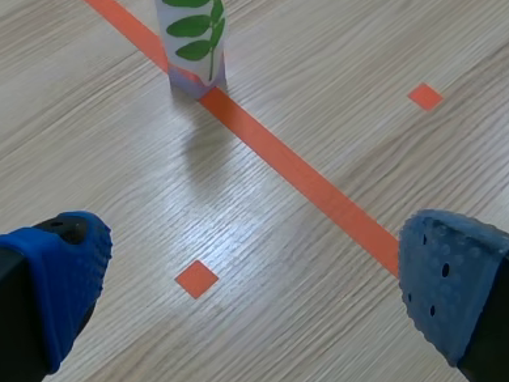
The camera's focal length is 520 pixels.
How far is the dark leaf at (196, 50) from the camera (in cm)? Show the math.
Actual size ~ 2.2 cm
Endpoints: (182, 58), (210, 44)
Size in the image = sqrt((210 - 182)**2 + (58 - 44)**2) = 31 px
Distance = focal length * actual size / size in the image = 520 * 2.2 / 31 = 36.9 cm
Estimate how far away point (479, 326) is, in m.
0.100
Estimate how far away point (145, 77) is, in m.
0.413
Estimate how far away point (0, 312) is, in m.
0.090
